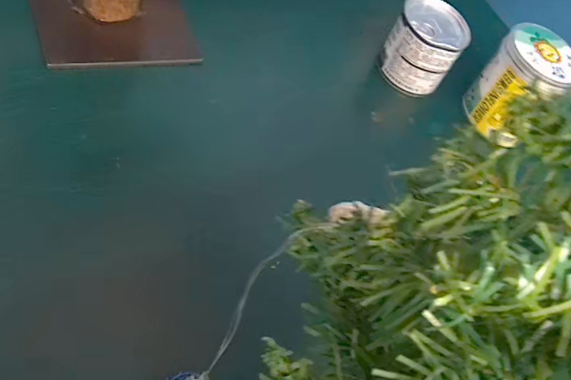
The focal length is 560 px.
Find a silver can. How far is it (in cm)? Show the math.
Location: (431, 36)
Edges: (391, 30), (453, 61)
Size in the image = √((453 − 391)² + (61 − 30)²) = 69 px
True size ≈ 6.9 cm
Depth = focal length × true size ÷ size in the image = 560 × 6.9 ÷ 69 = 56.0 cm
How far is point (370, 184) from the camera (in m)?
0.509
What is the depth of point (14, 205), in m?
0.397
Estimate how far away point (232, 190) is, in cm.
45.9
